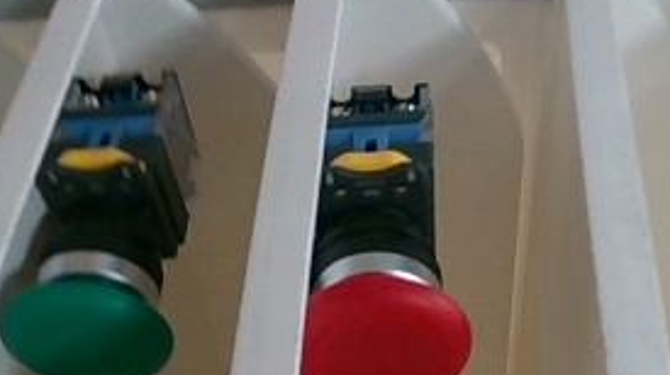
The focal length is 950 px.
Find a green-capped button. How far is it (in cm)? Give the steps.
Pixel: (86, 332)
Edges: (1, 332), (171, 332)
Size in pixels = 171 − 1 = 170 px
Actual size ≈ 3.6 cm
Distance = focal length × actual size / size in pixels = 950 × 3.6 / 170 = 20.1 cm
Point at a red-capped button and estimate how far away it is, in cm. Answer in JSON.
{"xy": [388, 339], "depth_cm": 18.7}
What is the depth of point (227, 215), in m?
0.261
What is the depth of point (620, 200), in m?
0.196
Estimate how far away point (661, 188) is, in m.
0.271
